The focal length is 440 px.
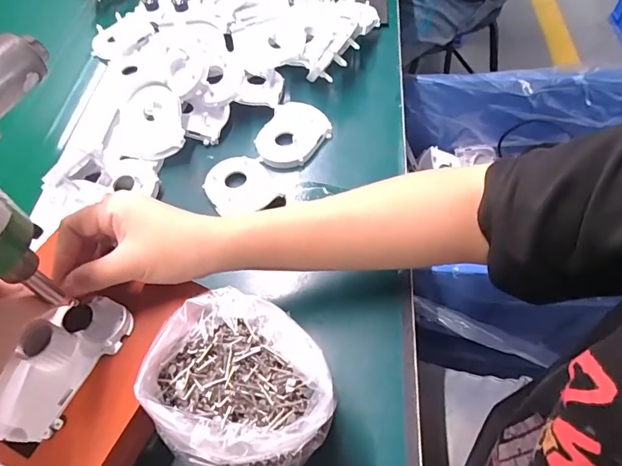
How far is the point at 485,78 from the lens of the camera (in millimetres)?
758

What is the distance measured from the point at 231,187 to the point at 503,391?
389 mm

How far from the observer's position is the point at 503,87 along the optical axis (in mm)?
748

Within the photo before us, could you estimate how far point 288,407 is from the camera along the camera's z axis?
259 mm

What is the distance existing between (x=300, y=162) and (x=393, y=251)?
6.79 inches

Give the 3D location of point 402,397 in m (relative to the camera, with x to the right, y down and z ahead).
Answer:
(0.071, 0.127, 0.339)

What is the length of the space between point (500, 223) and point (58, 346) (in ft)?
1.022

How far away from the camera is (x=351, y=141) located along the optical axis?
488 millimetres

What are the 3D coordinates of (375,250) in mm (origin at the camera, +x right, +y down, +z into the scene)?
(49, 13, 333)

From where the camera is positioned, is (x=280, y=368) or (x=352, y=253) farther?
(x=352, y=253)

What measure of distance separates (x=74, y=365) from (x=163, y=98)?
29.7 centimetres

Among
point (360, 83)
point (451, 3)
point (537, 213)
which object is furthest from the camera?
point (451, 3)

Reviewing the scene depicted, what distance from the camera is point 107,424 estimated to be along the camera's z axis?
0.277 metres

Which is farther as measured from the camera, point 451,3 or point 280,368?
point 451,3

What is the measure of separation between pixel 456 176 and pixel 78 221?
27.5 centimetres

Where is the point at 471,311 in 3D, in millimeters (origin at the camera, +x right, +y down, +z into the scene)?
(227, 110, 617)

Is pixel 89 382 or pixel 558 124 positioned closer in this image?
pixel 89 382

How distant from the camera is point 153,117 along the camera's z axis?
0.479 m

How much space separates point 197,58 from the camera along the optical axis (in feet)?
1.535

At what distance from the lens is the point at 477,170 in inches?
13.43

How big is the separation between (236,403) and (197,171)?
0.286 meters

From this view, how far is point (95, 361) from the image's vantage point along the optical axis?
0.963ft

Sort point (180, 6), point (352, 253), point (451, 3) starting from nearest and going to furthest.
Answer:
point (352, 253) → point (180, 6) → point (451, 3)
